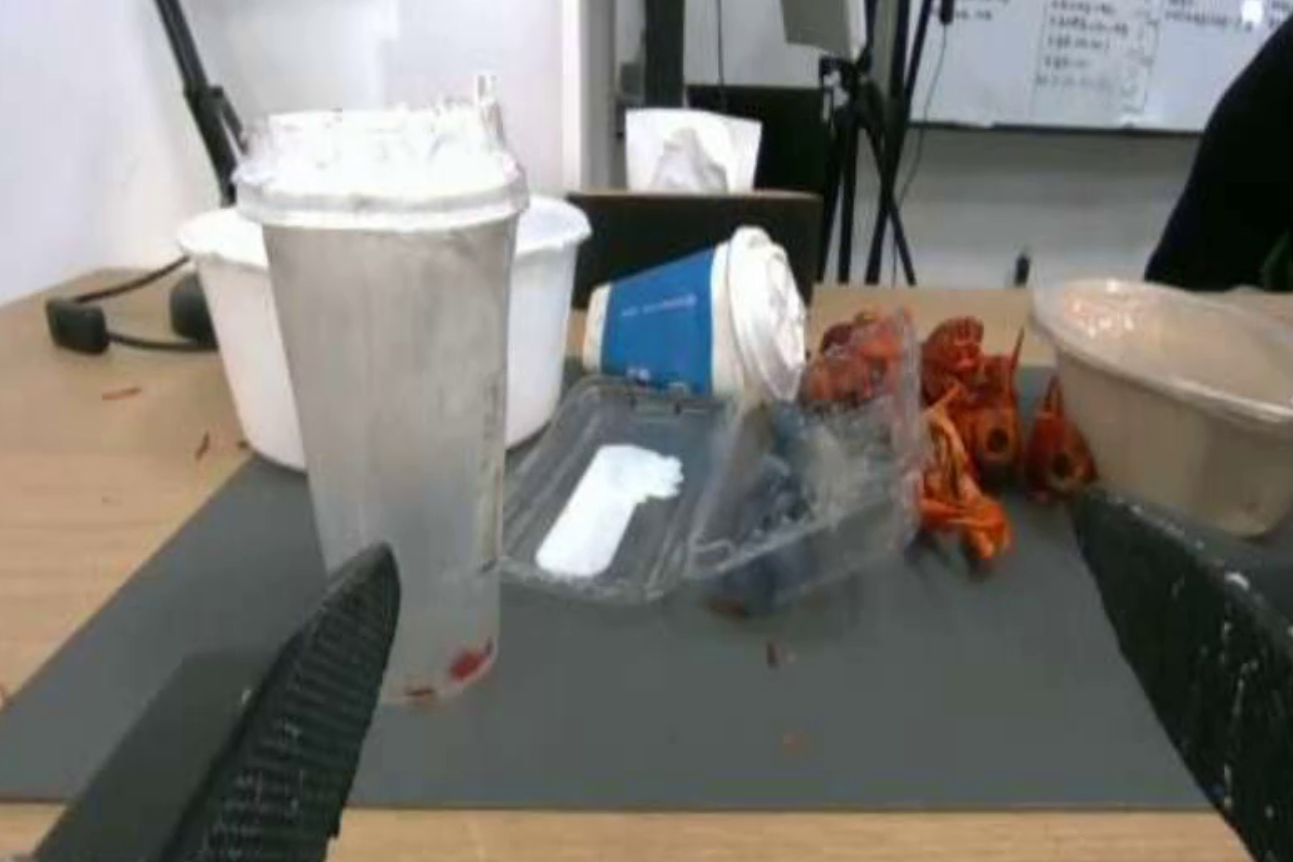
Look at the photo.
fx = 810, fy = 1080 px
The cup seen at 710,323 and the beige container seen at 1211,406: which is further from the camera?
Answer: the cup
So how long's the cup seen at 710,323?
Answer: about 139 millimeters
